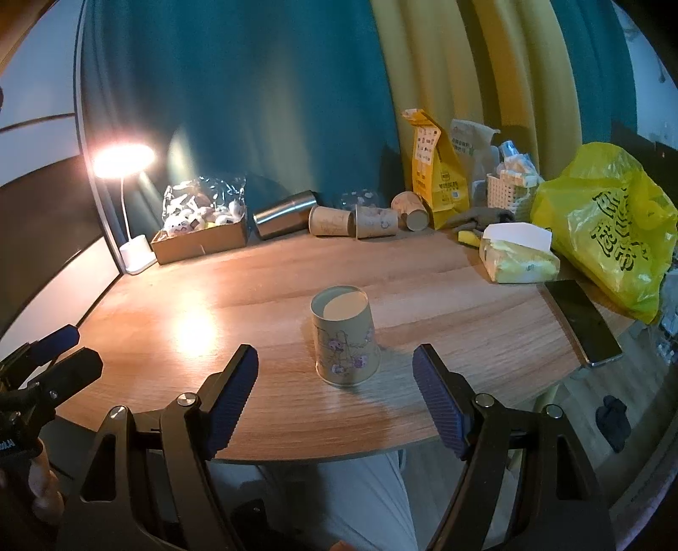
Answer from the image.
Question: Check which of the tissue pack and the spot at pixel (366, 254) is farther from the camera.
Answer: The spot at pixel (366, 254)

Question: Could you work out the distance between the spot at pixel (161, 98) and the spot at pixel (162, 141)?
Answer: 12.2 centimetres

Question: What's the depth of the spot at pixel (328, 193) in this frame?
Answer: 65.9 centimetres

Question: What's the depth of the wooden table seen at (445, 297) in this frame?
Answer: 34.1 centimetres

